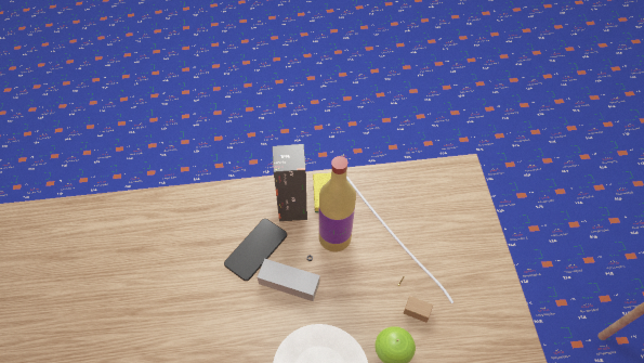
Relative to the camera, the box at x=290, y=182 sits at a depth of 116.5 centimeters.
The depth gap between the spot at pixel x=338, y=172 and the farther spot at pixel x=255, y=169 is 147.4 centimeters.
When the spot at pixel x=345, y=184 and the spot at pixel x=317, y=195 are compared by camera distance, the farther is the spot at pixel x=317, y=195.
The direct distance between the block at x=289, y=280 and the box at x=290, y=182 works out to 21.4 centimeters.
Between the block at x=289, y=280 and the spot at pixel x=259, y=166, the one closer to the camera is the block at x=289, y=280.
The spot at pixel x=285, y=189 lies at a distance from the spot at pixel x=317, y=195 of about 14.9 centimeters.
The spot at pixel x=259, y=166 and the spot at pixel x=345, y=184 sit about 147.9 centimeters from each other.
